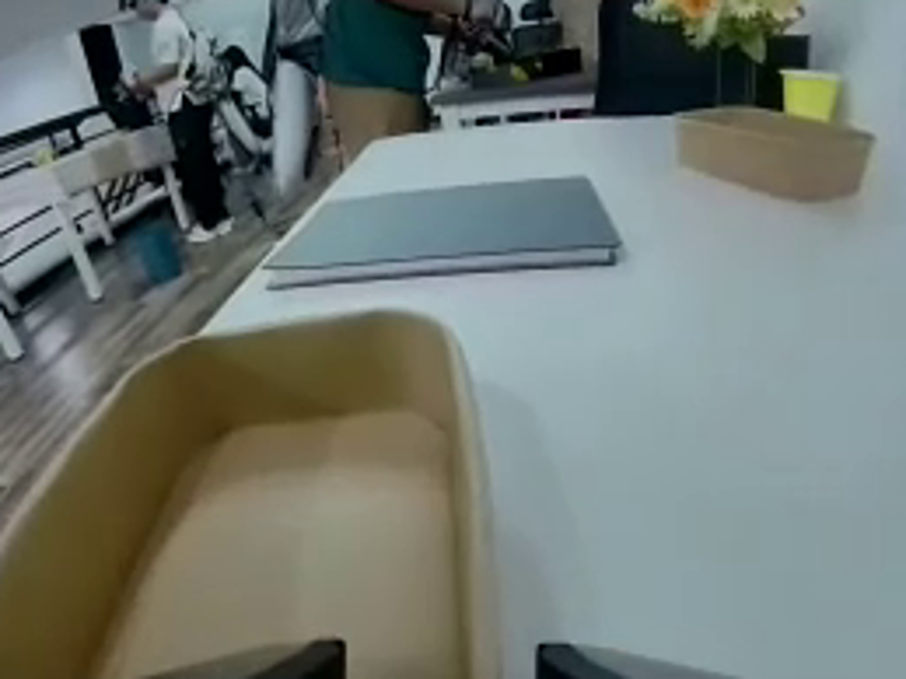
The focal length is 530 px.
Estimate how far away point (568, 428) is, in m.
0.188
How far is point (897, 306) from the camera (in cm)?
22.6
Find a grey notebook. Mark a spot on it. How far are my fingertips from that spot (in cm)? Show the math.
Where the fingertips would meet: at (404, 645), depth: about 10.7 cm
Grey notebook: at (449, 232), depth: about 33.6 cm
Forward = object depth - fingertip depth = 33.6 - 10.7 = 22.9 cm
Right of the fingertips: about 1.5 cm
Down from the fingertips: about -15.9 cm
Distance = sqrt(forward^2 + right^2 + down^2) = sqrt(22.9^2 + 1.5^2 + (-15.9)^2) = 27.9 cm
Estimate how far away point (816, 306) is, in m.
0.233
